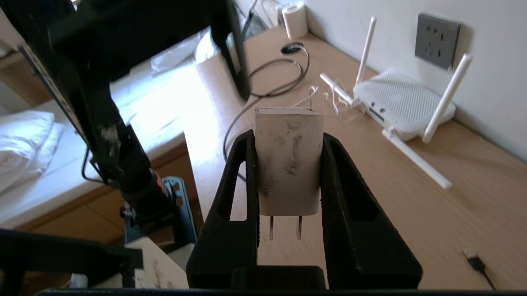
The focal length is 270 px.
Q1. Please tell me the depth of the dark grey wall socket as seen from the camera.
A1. 48.8 centimeters.

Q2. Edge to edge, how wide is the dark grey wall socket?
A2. 8.4 centimeters.

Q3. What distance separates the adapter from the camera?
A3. 10.9 centimeters.

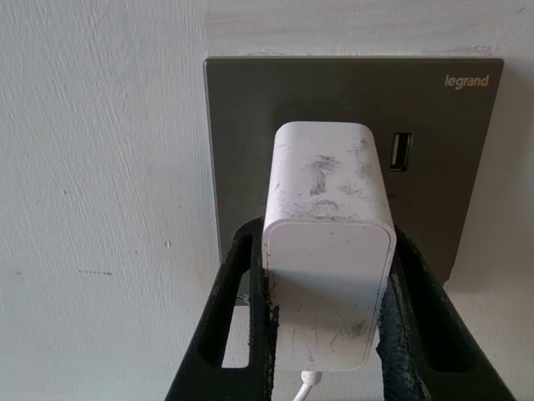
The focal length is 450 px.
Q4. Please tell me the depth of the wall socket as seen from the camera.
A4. 14.4 centimeters.

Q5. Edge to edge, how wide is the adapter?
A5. 3.0 centimeters.

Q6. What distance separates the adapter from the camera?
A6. 10.1 centimeters.

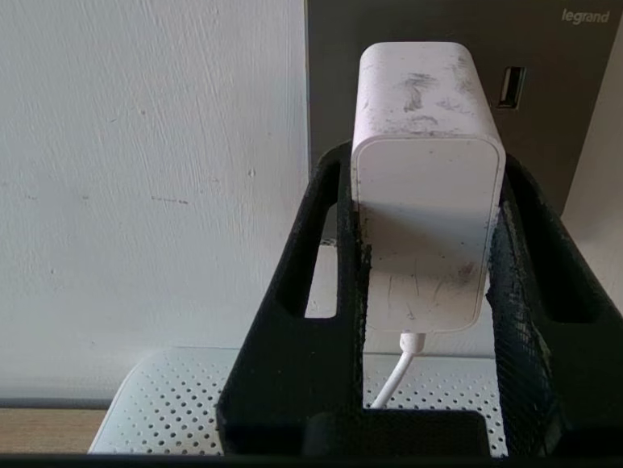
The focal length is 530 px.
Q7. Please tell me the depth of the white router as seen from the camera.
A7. 20.8 centimeters.

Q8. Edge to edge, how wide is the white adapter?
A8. 3.0 centimeters.

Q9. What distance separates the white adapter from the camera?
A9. 10.9 centimeters.

